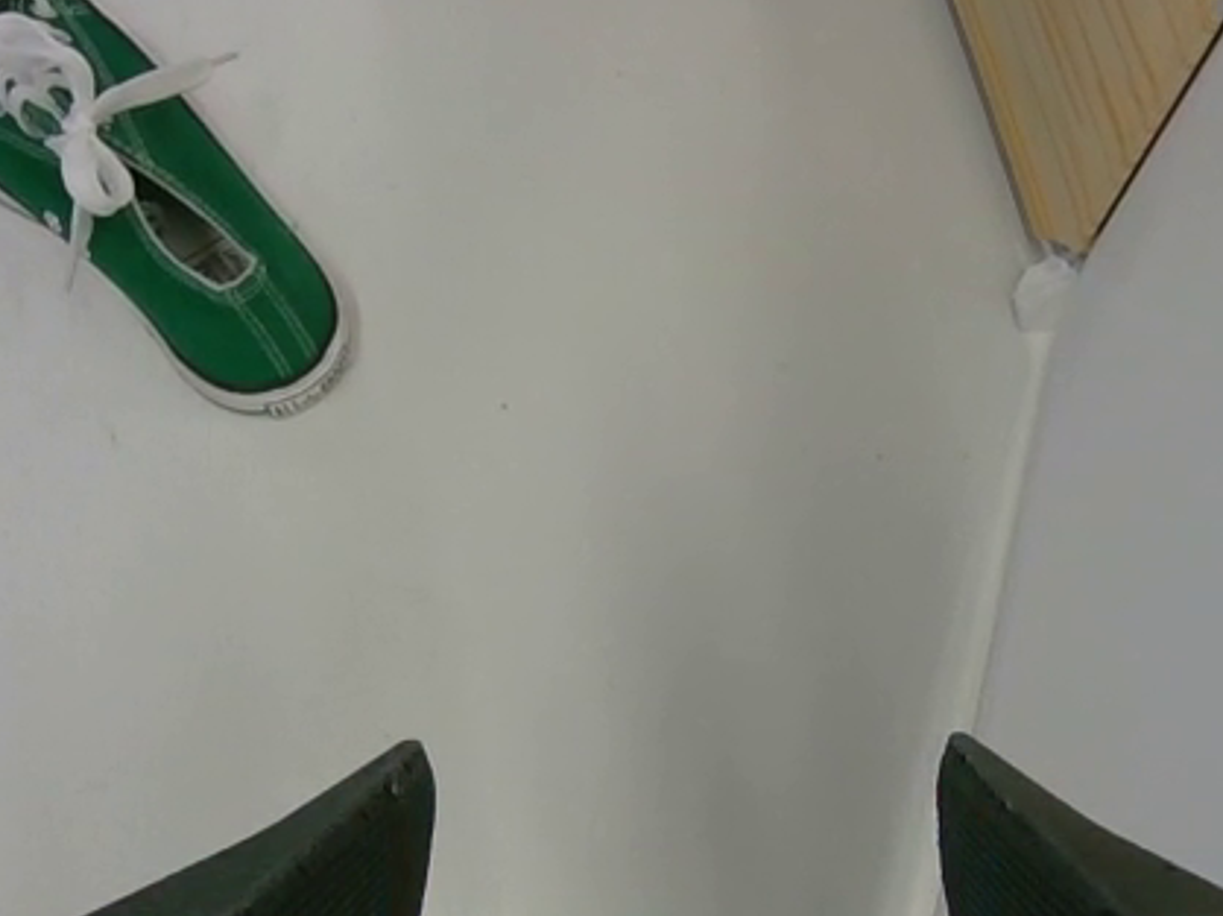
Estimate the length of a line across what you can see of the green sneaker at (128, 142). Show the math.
Physical size ≈ 8.8 cm
Opposite edges: (48, 228), (207, 60)
Apparent size = √((207 - 48)² + (228 - 60)²) = 231 px
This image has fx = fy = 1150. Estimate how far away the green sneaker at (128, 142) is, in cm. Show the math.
Depth = focal length · physical size / apparent size = 1150 · 8.8 / 231 = 43.8 cm
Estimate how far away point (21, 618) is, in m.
0.420
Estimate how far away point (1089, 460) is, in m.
0.394
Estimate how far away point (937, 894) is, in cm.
40.8
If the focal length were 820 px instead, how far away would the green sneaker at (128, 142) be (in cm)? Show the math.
Depth = focal length · physical size / apparent size = 820 · 8.8 / 231 = 31.2 cm
